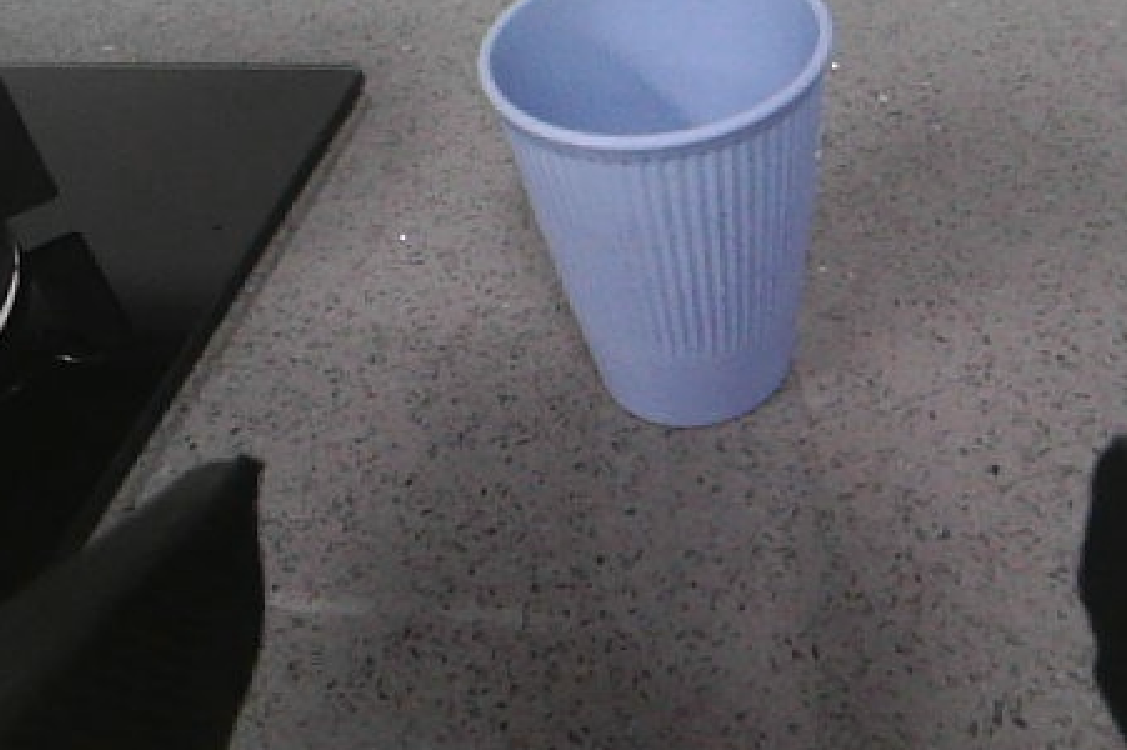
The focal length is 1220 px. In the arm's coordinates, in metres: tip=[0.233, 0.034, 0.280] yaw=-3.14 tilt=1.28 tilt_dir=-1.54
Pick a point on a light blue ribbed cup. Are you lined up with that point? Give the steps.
Light blue ribbed cup: pixel (653, 81)
Spot straight below the gripper: below the picture
Error right in the picture ≈ -0.014 m
Error up in the picture ≈ 0.205 m
Picture right, in the arm's axes = (cos(yaw), sin(yaw)) = (cos(-3.14), sin(-3.14)) = (-1.000, -0.002)
Picture up, in the arm's axes = (-sin(yaw), cos(yaw)) = (0.002, -1.000)
Move = error right × picture right + error up × picture up = -0.014 × (-1.000, -0.002) + 0.205 × (0.002, -1.000) = (0.014, -0.205) m
Goal = tip + move = (0.233, 0.034) + (0.014, -0.205) = (0.247, -0.171) m
Length of the move = √(0.014² + (-0.205)²) = 0.205 m
Lined up (within 0.02 m)? 0.205 ≥ 0.02, so no
